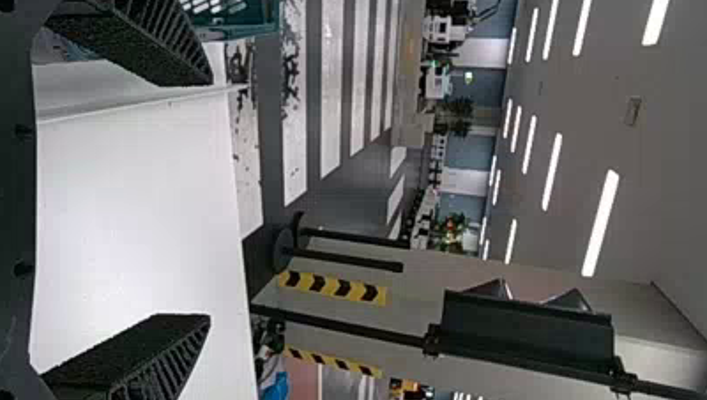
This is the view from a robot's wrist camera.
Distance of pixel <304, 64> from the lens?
About 280.4 cm.

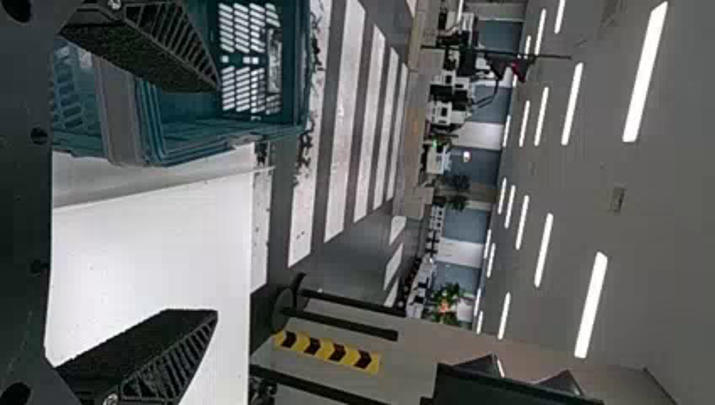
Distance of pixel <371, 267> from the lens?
About 583.5 cm.

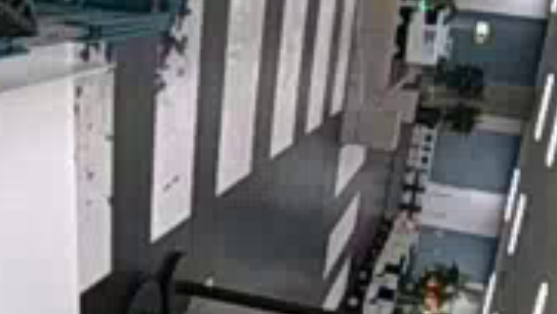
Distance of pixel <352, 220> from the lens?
About 888.0 cm.

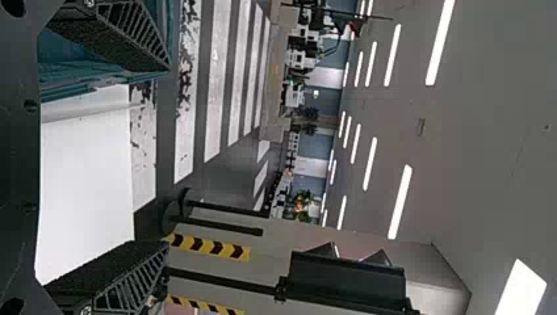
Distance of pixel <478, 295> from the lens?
About 225.1 cm.

